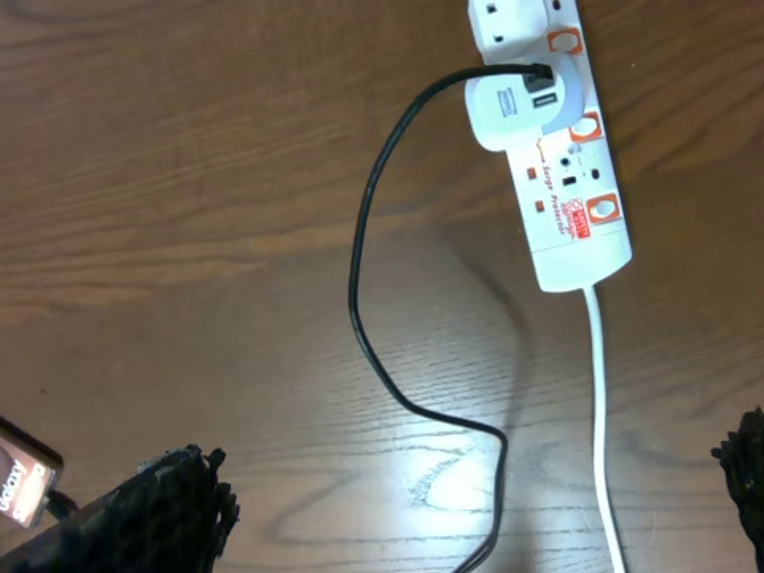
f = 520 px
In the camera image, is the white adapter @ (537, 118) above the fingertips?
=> Yes.
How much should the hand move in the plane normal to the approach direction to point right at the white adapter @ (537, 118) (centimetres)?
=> Right 4.8 cm / up 3.4 cm.
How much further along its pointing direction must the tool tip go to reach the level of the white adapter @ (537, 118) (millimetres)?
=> 245 mm.
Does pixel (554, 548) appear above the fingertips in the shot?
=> No.
